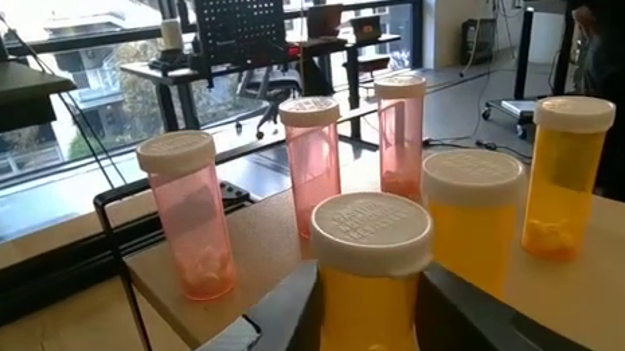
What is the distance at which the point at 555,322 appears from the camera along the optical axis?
140mm

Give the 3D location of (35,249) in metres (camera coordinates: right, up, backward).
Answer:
(-0.322, -0.087, -0.513)

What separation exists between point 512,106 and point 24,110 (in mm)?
3091

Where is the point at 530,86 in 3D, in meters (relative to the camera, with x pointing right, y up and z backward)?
(1.765, 0.716, -3.487)

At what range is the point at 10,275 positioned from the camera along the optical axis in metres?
0.438

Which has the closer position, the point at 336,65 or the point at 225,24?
the point at 225,24

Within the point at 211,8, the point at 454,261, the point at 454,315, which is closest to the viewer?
the point at 454,315

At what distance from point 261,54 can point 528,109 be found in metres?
1.968

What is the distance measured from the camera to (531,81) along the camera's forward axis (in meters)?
3.553

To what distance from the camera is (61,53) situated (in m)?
3.131

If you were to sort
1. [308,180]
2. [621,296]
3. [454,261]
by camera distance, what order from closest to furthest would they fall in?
[454,261] < [621,296] < [308,180]

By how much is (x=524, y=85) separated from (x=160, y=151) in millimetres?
3804

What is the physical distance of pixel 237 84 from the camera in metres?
3.651

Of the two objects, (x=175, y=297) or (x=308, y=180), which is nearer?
(x=175, y=297)

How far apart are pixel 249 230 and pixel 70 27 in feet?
11.588

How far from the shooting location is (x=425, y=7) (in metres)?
4.828

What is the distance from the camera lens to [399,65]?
4953 mm

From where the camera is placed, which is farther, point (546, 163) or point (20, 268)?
point (20, 268)

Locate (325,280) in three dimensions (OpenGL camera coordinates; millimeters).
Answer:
(3, -22, -92)

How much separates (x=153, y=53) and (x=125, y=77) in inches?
11.01

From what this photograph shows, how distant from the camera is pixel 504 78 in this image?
4.454m

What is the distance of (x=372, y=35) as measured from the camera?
8.610 feet

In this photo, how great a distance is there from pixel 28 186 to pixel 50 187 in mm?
186
